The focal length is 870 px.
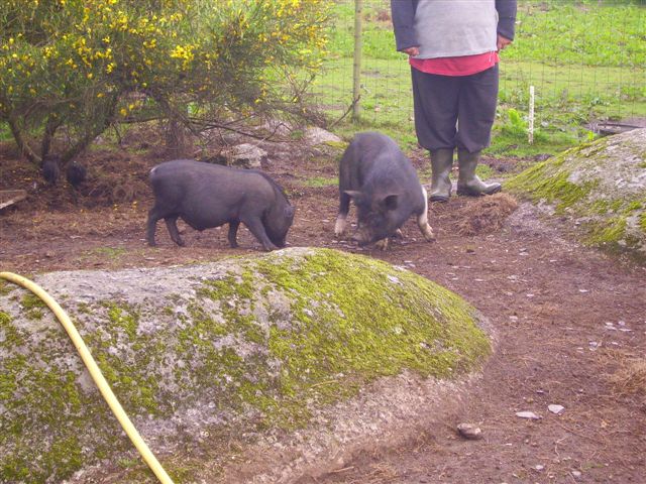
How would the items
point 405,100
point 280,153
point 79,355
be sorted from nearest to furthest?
point 79,355, point 280,153, point 405,100

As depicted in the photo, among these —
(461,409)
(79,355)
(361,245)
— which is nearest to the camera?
(79,355)

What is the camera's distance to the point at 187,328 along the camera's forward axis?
328 centimetres

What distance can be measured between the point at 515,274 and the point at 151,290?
11.0 feet

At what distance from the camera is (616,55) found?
16.6 metres

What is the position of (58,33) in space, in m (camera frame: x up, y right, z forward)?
(1.69, -2.15, 7.08)

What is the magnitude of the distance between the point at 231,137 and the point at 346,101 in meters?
3.96

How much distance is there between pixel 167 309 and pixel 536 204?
4.72m

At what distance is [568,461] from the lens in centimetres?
335

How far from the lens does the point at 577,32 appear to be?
18.5 m

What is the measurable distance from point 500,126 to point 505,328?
7.26 m

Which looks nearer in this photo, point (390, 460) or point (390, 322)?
point (390, 460)

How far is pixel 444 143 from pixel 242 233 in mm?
2164

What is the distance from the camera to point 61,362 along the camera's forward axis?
299cm

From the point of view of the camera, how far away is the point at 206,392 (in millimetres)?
3141

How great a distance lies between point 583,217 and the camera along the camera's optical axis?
6.73 meters

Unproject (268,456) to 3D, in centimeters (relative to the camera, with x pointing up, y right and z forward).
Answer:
(-75, -19, 307)

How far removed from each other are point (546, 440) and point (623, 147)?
4.32 m

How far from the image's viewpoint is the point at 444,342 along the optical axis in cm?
408

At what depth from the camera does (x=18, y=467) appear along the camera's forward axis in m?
2.74

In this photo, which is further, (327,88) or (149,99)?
(327,88)

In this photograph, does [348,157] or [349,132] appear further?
[349,132]

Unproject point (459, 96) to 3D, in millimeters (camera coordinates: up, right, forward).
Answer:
(1393, 1306, 8320)
